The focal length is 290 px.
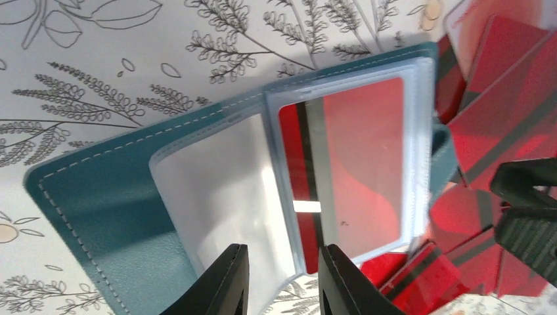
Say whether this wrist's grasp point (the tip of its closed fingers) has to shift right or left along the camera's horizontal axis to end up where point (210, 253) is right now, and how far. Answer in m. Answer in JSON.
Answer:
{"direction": "left", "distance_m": 0.031}

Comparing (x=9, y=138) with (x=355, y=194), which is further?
(x=355, y=194)

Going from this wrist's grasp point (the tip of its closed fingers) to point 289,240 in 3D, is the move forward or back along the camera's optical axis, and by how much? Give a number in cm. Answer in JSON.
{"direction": "forward", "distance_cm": 4.0}

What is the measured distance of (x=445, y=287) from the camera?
0.678 ft

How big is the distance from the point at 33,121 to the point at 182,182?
50 mm

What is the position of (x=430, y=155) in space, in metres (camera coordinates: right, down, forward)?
(0.074, 0.000, 0.138)

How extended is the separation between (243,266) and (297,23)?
0.088 metres

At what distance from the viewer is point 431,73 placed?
12.8cm

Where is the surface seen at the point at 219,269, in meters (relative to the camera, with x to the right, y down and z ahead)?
(-0.015, 0.029, 0.072)

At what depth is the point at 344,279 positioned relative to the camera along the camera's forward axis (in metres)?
0.067

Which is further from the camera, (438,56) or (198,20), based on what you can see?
(438,56)

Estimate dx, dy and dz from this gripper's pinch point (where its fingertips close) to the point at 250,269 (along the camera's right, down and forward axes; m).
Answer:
(-0.015, 0.017, 0.035)

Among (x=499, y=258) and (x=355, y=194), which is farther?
(x=499, y=258)

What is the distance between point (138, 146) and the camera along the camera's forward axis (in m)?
0.101

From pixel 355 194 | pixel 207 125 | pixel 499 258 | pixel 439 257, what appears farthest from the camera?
pixel 499 258

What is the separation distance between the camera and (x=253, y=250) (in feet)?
0.422

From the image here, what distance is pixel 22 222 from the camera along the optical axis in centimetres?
9.9

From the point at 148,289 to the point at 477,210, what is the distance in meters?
0.200

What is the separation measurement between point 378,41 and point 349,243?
9.6 cm

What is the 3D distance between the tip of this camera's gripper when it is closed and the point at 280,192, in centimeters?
3.4

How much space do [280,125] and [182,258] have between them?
2.78 inches

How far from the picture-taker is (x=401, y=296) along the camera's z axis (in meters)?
0.192

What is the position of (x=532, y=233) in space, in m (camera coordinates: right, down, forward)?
(0.085, 0.026, 0.095)

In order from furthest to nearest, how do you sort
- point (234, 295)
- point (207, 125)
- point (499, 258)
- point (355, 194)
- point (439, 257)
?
point (499, 258) → point (439, 257) → point (355, 194) → point (207, 125) → point (234, 295)

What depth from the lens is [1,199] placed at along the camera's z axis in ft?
0.310

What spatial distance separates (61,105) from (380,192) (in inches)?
5.17

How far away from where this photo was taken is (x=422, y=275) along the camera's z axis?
0.191m
